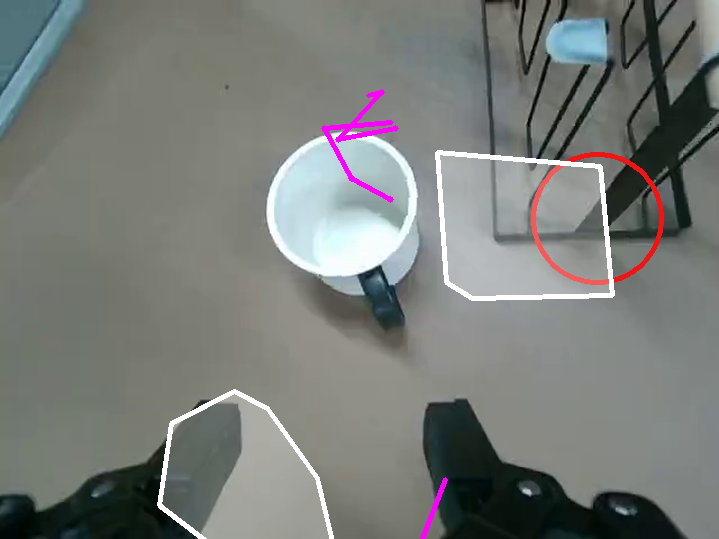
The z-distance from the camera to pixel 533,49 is 337 millimeters.
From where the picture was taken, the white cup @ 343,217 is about 350 millimeters away.
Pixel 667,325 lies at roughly 293 millimeters from the camera.
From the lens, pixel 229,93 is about 410 millimeters away.
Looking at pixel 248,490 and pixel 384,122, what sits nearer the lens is pixel 248,490.
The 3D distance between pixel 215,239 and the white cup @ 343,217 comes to 115 millimeters.
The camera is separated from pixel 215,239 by 373 millimeters.
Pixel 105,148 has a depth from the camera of 421 millimeters.
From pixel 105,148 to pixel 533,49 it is 397 millimeters.
